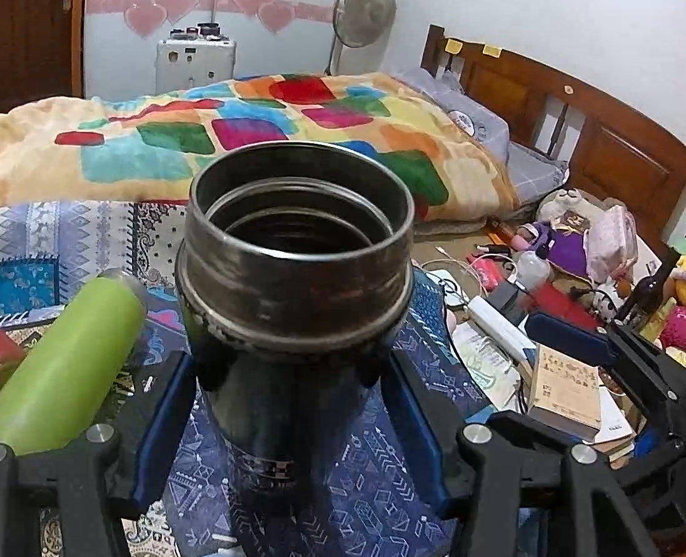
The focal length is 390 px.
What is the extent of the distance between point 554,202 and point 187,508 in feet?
3.82

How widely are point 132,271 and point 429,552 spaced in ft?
1.58

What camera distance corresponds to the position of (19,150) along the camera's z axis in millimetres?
455

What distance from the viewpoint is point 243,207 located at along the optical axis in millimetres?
107

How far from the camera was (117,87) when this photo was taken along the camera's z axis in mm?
1571

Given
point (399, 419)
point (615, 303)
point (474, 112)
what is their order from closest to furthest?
point (399, 419) < point (615, 303) < point (474, 112)

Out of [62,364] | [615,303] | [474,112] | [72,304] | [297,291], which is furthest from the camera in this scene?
[474,112]

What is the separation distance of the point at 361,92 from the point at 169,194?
2.481 feet

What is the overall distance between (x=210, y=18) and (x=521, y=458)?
2.18 m

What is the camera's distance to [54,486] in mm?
53

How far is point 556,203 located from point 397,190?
3.685 ft

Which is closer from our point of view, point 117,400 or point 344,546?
point 344,546

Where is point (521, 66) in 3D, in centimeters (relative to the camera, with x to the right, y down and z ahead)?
(69.4, -76.3, 116.2)

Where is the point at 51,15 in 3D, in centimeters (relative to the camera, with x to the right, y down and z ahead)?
(-172.9, -162.5, 142.3)

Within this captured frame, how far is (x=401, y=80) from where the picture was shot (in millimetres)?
1277

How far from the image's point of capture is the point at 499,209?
981mm

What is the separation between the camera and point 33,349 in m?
0.18

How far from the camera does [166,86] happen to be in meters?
1.42

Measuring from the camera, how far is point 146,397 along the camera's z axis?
8.5cm

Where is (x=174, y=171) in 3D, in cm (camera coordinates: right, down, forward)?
(-26.0, -16.7, 54.2)

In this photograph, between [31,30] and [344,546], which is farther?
[31,30]

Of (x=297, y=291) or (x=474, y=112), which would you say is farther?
(x=474, y=112)

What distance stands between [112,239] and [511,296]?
666 mm
